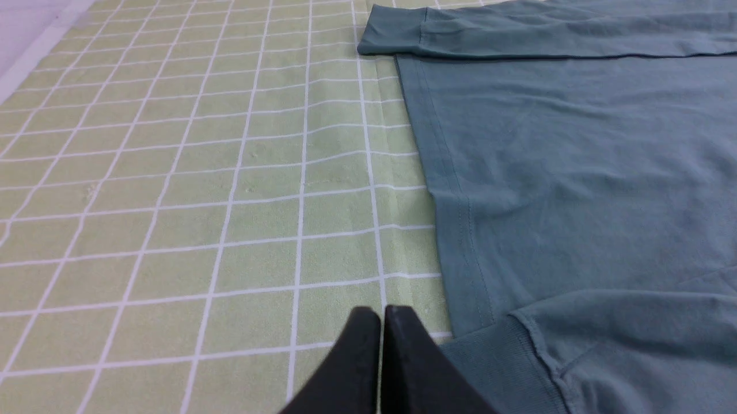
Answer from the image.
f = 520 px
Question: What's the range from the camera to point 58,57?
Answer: 51.3 cm

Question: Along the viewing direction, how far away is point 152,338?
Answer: 26.0 cm

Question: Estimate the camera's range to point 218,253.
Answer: 30.2 cm

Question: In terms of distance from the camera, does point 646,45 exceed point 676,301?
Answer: yes

